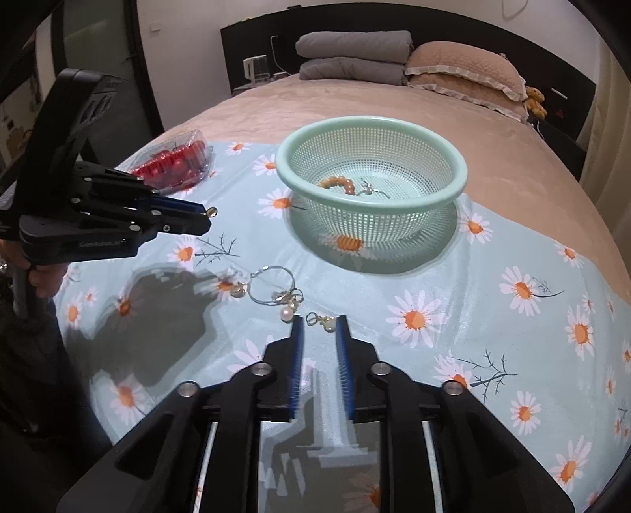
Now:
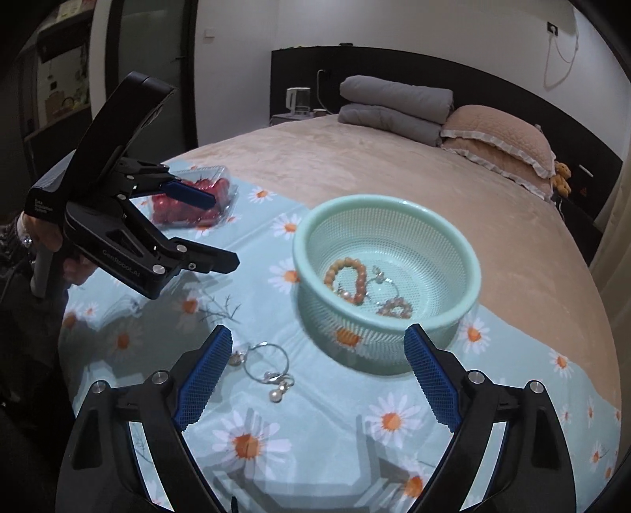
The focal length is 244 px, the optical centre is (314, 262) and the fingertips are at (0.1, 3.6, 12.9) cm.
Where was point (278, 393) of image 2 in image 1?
[289, 311]
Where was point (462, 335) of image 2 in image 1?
[463, 227]
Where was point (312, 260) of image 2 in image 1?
[299, 176]
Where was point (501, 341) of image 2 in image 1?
[504, 233]
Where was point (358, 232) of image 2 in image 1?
[339, 153]
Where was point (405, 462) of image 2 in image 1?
[441, 361]
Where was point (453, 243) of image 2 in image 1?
[432, 144]
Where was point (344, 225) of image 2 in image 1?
[324, 149]
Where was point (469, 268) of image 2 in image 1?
[453, 160]
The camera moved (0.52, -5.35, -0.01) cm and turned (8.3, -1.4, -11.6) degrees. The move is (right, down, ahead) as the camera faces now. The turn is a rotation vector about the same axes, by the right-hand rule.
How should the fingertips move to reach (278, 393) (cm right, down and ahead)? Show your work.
Same point in image 1: (289, 311)
Lens distortion: too large to triangulate
Depth ≈ 19.8 cm
Right of the camera ≈ -3.3 cm
Down from the camera ≈ 12.0 cm
From the fingertips = (right, down, depth) - fingertips = (-3.3, 12.0, 19.8) - (0.1, 3.6, 12.9) = (-3.4, 8.4, 6.9) cm
Between the fingers? no
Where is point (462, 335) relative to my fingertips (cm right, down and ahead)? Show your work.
Same point in image 1: (463, 227)
Lens distortion: too large to triangulate
Depth ≈ 23.5 cm
Right of the camera ≈ 17.1 cm
Down from the camera ≈ 8.5 cm
From the fingertips = (right, down, depth) - fingertips = (17.1, 8.5, 23.5) - (0.1, 3.6, 12.9) = (17.0, 4.9, 10.6) cm
Between the fingers? no
